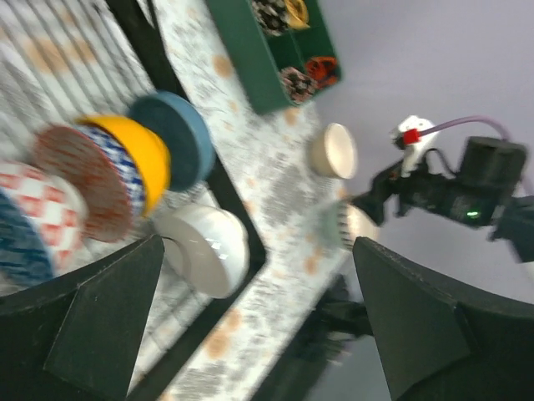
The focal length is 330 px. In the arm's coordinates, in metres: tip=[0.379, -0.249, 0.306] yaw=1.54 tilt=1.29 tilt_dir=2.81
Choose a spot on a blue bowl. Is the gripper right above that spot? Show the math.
Blue bowl: pixel (169, 116)
Going straight down, the gripper lands at: (66, 272)
Offset right in the image ≈ 0.041 m
Offset up in the image ≈ 0.153 m
Image right, in the arm's axes = (cos(yaw), sin(yaw)) = (cos(1.54), sin(1.54)) = (0.031, 1.000)
Image up, in the arm's axes = (-sin(yaw), cos(yaw)) = (-1.000, 0.031)
Move = offset right · image right + offset up · image up = 0.041 · (0.031, 1.000) + 0.153 · (-1.000, 0.031) = (-0.152, 0.046) m
Goal = tip + move = (0.379, -0.249) + (-0.152, 0.046) = (0.227, -0.203) m
Length of the move = √((-0.152)² + 0.046²) = 0.159 m
Lined up (within 0.02 m)? 0.159 ≥ 0.02, so no
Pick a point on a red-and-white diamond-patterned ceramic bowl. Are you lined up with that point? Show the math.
Red-and-white diamond-patterned ceramic bowl: pixel (51, 206)
Going straight down, the gripper lands at: (66, 272)
Offset right in the image ≈ -0.051 m
Offset up in the image ≈ 0.036 m
Image right, in the arm's axes = (cos(yaw), sin(yaw)) = (cos(1.54), sin(1.54)) = (0.031, 1.000)
Image up, in the arm's axes = (-sin(yaw), cos(yaw)) = (-1.000, 0.031)
Move = offset right · image right + offset up · image up = -0.051 · (0.031, 1.000) + 0.036 · (-1.000, 0.031) = (-0.038, -0.050) m
Goal = tip + move = (0.379, -0.249) + (-0.038, -0.050) = (0.341, -0.299) m
Length of the move = √((-0.038)² + (-0.050)²) = 0.063 m
Lined up (within 0.02 m)? 0.063 ≥ 0.02, so no
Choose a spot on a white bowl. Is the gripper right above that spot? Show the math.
White bowl: pixel (204, 240)
Going straight down, the gripper lands at: (66, 272)
Offset right in the image ≈ 0.091 m
Offset up in the image ≈ 0.032 m
Image right, in the arm's axes = (cos(yaw), sin(yaw)) = (cos(1.54), sin(1.54)) = (0.031, 1.000)
Image up, in the arm's axes = (-sin(yaw), cos(yaw)) = (-1.000, 0.031)
Move = offset right · image right + offset up · image up = 0.091 · (0.031, 1.000) + 0.032 · (-1.000, 0.031) = (-0.029, 0.092) m
Goal = tip + move = (0.379, -0.249) + (-0.029, 0.092) = (0.350, -0.157) m
Length of the move = √((-0.029)² + 0.092²) = 0.096 m
Lined up (within 0.02 m)? 0.096 ≥ 0.02, so no
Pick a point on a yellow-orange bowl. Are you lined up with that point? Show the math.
Yellow-orange bowl: pixel (143, 145)
Going straight down, the gripper lands at: (66, 272)
Offset right in the image ≈ 0.014 m
Offset up in the image ≈ 0.108 m
Image right, in the arm's axes = (cos(yaw), sin(yaw)) = (cos(1.54), sin(1.54)) = (0.031, 1.000)
Image up, in the arm's axes = (-sin(yaw), cos(yaw)) = (-1.000, 0.031)
Move = offset right · image right + offset up · image up = 0.014 · (0.031, 1.000) + 0.108 · (-1.000, 0.031) = (-0.108, 0.017) m
Goal = tip + move = (0.379, -0.249) + (-0.108, 0.017) = (0.271, -0.232) m
Length of the move = √((-0.108)² + 0.017²) = 0.109 m
Lined up (within 0.02 m)? 0.109 ≥ 0.02, so no
